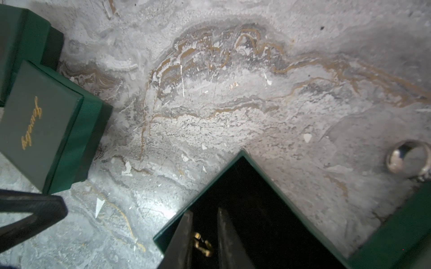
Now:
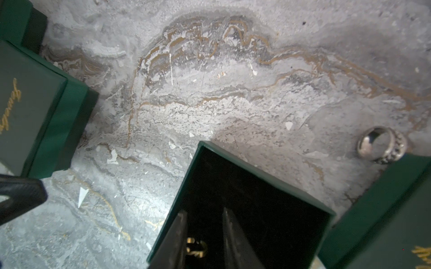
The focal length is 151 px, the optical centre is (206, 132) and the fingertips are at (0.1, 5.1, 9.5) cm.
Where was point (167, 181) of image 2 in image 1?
[181, 193]
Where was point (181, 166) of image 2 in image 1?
[194, 179]
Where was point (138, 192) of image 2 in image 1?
[152, 204]
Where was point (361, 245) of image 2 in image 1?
out of view
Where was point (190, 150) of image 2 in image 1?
[203, 162]
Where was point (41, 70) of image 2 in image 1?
[59, 88]
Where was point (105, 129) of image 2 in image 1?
[119, 141]
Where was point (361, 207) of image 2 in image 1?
[393, 227]
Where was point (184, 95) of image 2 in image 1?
[196, 106]
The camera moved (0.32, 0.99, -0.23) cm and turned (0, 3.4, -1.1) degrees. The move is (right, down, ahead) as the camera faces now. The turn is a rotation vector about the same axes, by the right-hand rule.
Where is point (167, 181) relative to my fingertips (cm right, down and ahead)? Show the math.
Same point in image 1: (181, 193)
Lens distortion: small
With the camera's turn undone = (181, 193) rotated by (0, -3.4, 1.1) degrees = (171, 193)
Shift in y = 193 - 181 = 12 px
Pixels from centre = 193 - 132 = 61 px
Depth = (focal length × move down - pixels from centre × move ahead) / shift = (151 × 0.99 - 61 × (-0.23)) / 12 = (149.49 - (-14.03)) / 12 = 163.52 / 12 = 13.6 cm
Right of the camera ≈ -3.5 cm
Down from the camera ≈ 4.1 cm
From the fingertips = (right, down, depth) - fingertips = (-3.5, 4.1, 13.6) - (0.1, 5.1, 9.5) = (-3.6, -1.0, 4.1) cm
Would the fingertips close on that exact spot? no
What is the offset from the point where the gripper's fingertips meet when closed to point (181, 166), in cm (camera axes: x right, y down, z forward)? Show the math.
Same point in image 1: (194, 179)
Lens distortion: small
With the camera's turn undone = (194, 179) rotated by (0, -3.4, 1.1) degrees = (184, 179)
Shift in y = 179 - 166 = 13 px
Pixels from centre = 179 - 132 = 47 px
Depth = (focal length × move down - pixels from centre × move ahead) / shift = (151 × 0.99 - 47 × (-0.23)) / 13 = (149.49 - (-10.81)) / 13 = 160.3 / 13 = 12.3 cm
Right of the camera ≈ -2.1 cm
Down from the camera ≈ 2.6 cm
From the fingertips = (right, down, depth) - fingertips = (-2.1, 2.6, 12.3) - (0.1, 5.1, 9.5) = (-2.2, -2.5, 2.8) cm
Would the fingertips close on that exact spot? no
